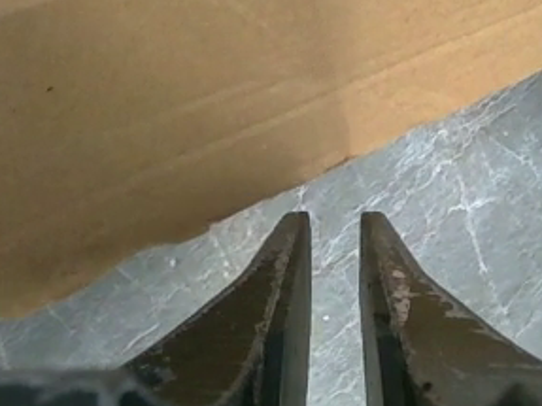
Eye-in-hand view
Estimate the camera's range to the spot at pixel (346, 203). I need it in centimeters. 20 centimeters
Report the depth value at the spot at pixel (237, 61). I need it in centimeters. 12 centimeters
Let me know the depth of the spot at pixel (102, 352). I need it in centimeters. 18 centimeters
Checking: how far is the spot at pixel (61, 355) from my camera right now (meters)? 0.18 meters
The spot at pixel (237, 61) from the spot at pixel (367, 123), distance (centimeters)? 4 centimeters
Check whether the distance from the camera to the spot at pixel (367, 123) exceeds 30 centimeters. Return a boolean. false
